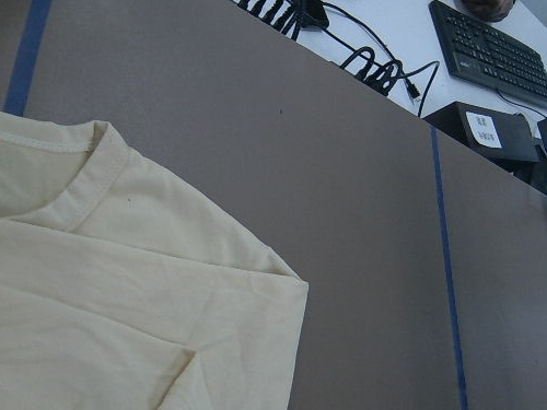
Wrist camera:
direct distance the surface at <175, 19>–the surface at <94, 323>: 221 mm
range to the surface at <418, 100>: 786 mm
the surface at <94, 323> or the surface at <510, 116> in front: The surface at <94, 323>
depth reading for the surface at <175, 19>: 363 mm
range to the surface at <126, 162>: 296 mm
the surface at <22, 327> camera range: 231 mm
